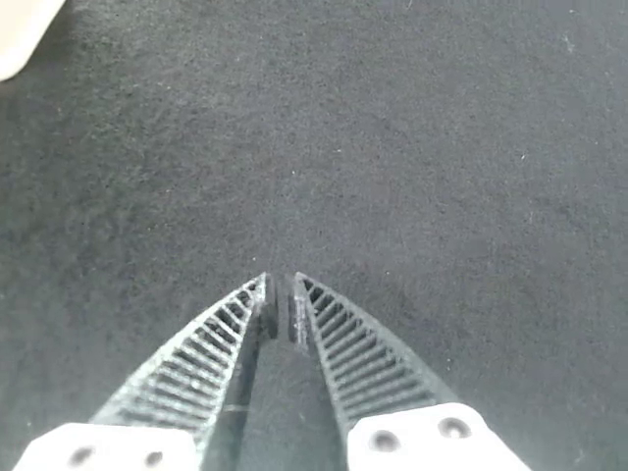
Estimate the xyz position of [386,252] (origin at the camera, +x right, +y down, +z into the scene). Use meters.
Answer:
(0.033, 0.010, 0.191)

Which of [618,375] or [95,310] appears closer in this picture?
[95,310]

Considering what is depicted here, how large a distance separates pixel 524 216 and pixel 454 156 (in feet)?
0.14

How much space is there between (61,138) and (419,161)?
15.4cm

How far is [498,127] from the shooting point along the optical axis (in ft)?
0.75

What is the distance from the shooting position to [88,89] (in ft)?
0.62

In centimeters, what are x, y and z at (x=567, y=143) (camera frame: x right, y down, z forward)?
(13.5, -4.4, 23.3)

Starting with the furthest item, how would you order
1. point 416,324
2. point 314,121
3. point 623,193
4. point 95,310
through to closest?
point 623,193
point 314,121
point 416,324
point 95,310

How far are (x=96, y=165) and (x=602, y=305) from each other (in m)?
0.23

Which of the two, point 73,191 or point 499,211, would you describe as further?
point 499,211

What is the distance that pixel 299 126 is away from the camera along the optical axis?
0.20 m

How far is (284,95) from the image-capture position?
207 mm

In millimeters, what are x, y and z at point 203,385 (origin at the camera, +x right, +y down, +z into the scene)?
(-21, 32, 91)

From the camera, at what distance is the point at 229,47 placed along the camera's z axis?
210mm

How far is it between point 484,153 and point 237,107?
0.12m

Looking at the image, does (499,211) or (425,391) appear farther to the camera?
(499,211)

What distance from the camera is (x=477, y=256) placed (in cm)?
19.9

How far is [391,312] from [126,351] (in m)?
0.10

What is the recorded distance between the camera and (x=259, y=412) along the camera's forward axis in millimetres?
160

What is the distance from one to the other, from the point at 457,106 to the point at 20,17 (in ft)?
0.65

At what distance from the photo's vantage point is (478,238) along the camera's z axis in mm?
203

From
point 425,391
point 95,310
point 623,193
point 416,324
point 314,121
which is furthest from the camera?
point 623,193

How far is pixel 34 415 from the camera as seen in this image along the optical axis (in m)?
0.15
